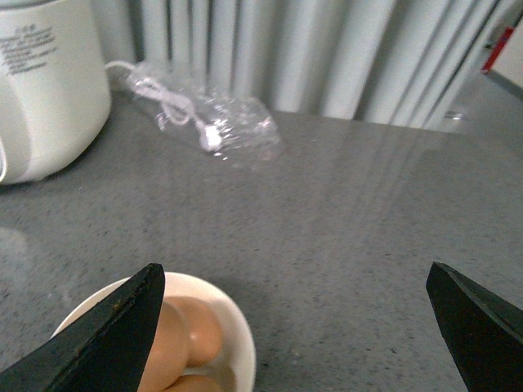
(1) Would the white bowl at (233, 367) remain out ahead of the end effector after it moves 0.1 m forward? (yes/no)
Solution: no
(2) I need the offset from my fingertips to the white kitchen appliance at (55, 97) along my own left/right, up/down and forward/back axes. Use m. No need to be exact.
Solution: left: 0.20 m, then up: 0.00 m, then forward: 0.22 m
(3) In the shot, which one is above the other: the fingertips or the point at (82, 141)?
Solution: the point at (82, 141)
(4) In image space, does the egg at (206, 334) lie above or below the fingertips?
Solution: below
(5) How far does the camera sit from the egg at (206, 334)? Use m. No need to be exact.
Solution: 0.21 m
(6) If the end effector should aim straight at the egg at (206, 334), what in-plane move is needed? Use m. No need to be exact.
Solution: left: 0.04 m, then down: 0.11 m
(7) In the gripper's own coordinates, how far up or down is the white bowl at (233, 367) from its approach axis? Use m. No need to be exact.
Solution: down: 0.12 m
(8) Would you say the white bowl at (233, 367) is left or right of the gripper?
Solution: left
